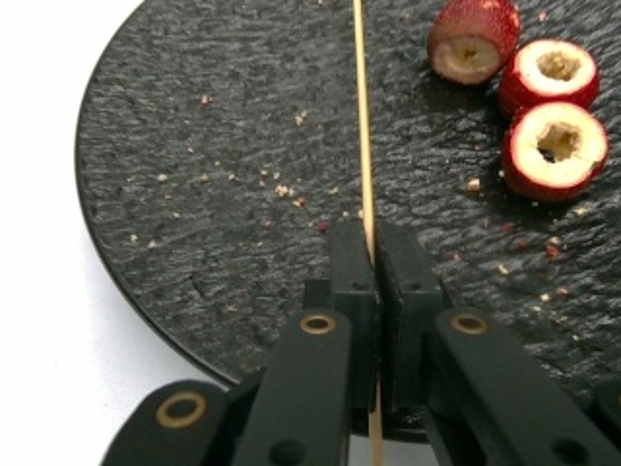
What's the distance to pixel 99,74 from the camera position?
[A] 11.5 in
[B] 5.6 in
[B] 5.6 in
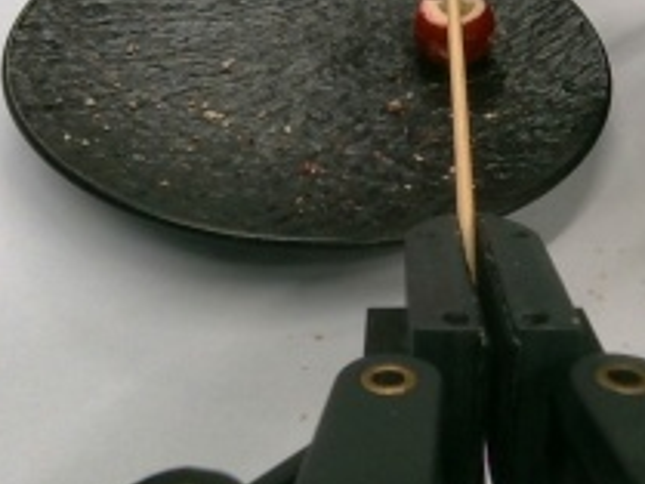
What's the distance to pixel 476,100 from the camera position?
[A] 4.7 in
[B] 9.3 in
[B] 9.3 in
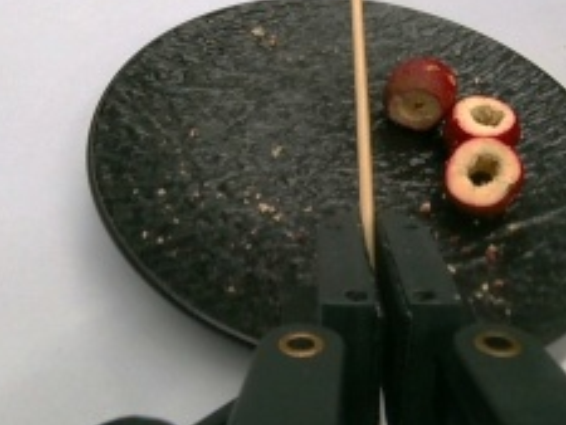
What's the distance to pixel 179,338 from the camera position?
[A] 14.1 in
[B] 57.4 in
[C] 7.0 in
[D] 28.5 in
[C] 7.0 in
